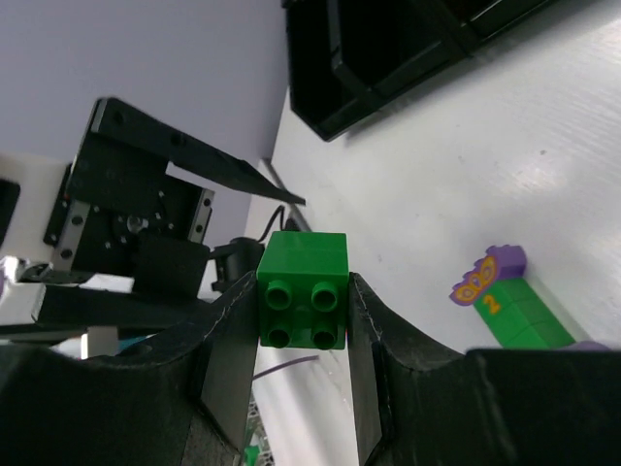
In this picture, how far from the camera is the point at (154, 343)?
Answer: 7.7 cm.
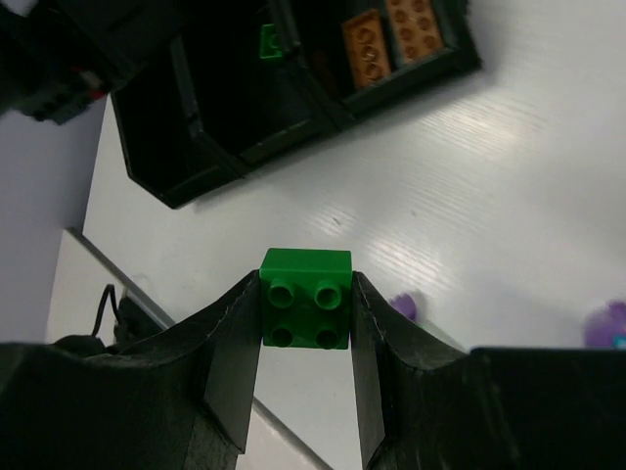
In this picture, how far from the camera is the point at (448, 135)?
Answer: 31.2 cm.
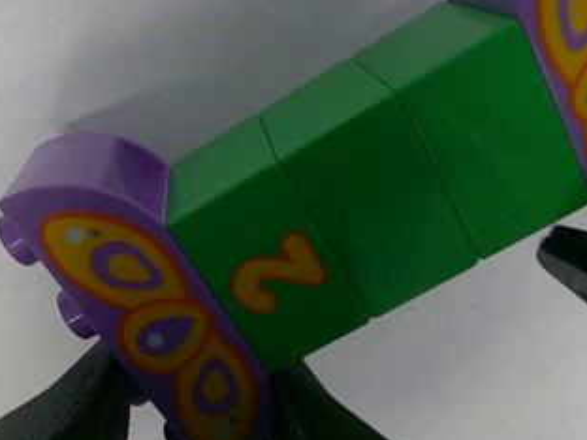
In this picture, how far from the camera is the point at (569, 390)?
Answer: 21.6 cm.
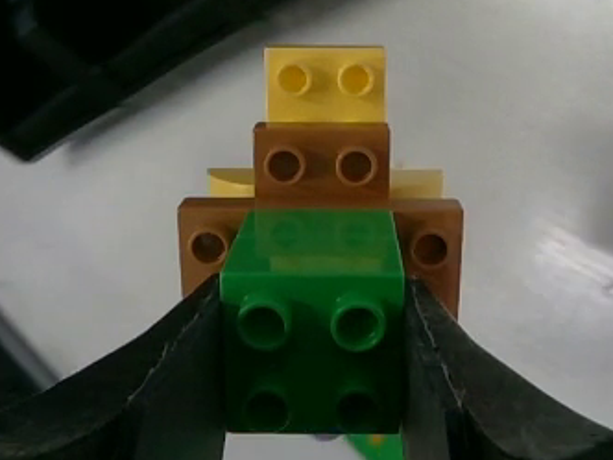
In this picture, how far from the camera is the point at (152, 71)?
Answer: 39.1 cm.
